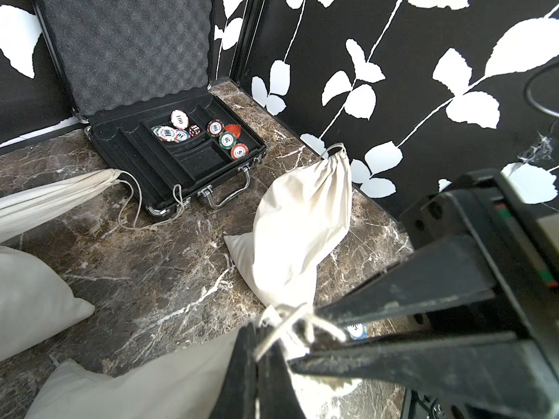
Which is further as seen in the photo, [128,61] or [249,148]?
[249,148]

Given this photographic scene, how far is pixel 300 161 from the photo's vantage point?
618 mm

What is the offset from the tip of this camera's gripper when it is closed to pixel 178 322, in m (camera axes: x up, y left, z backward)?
(-0.098, 0.133, -0.221)

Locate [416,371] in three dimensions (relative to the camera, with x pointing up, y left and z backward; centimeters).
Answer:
(-5.1, -4.5, -8.5)

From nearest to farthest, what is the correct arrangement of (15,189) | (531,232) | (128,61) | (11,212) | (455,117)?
(531,232) < (11,212) < (15,189) < (128,61) < (455,117)

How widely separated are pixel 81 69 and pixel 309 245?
0.442m

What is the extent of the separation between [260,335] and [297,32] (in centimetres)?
70.5

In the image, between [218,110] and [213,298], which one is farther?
[218,110]

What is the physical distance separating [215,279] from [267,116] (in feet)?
1.528

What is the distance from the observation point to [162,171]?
40.6cm

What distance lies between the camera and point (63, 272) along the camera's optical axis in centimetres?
28.7

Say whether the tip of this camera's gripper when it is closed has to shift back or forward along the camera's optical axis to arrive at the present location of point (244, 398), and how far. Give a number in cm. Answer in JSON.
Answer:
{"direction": "back", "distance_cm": 3.5}

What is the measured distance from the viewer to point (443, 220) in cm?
10.5

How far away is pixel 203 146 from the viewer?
0.485 metres

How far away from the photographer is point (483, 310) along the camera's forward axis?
0.097 metres

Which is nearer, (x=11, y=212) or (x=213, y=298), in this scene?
(x=11, y=212)

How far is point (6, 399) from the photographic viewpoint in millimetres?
217

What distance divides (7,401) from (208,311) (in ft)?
0.705

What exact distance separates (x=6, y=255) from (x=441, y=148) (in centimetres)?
76.5

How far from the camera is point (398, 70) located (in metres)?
0.544

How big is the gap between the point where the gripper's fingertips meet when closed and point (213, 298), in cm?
28.5

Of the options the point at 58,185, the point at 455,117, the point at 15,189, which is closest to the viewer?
the point at 58,185

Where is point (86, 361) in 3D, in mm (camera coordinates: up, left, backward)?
(-166, 226, -257)

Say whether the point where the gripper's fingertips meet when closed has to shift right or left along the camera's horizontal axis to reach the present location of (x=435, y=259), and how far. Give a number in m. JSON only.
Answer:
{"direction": "right", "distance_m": 0.068}

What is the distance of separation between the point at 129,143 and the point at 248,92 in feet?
1.559

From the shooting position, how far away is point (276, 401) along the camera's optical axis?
6.1cm

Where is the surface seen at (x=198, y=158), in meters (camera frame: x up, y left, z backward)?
(0.100, 0.170, -0.471)
